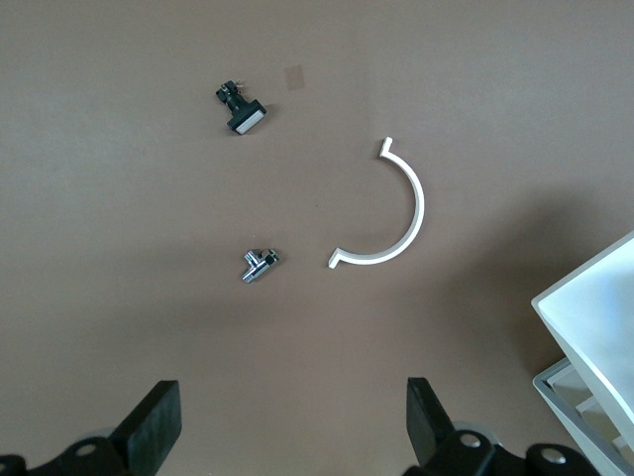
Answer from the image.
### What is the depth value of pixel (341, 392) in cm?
60.2

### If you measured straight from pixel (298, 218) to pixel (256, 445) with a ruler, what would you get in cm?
38.1

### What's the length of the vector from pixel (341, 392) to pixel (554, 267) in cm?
36.9

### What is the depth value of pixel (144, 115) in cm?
52.6

